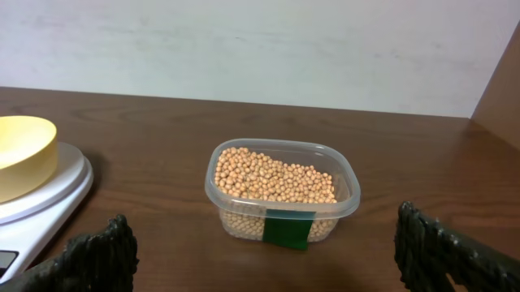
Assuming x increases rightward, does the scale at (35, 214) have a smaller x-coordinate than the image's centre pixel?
Yes.

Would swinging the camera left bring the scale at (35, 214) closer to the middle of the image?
Yes.

